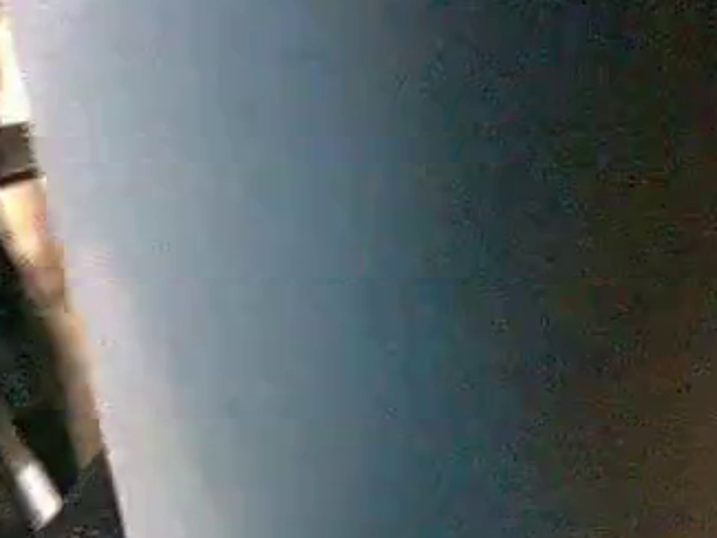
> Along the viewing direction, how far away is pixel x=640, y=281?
0.044 m.
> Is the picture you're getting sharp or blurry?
It is blurry and grainy, with no fine detail visible.
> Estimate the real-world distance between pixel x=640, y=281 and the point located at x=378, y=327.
0.013 m.
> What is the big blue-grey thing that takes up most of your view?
I can't tell what it is, but it looks like a smooth, plain surface very close to the camera.
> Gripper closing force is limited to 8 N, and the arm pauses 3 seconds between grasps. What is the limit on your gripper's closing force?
8 N
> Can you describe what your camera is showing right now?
A blurry, smooth surface fading from pale blue-grey to dark brown fills most of my view, with a narrow strip of unclear background along the left edge.
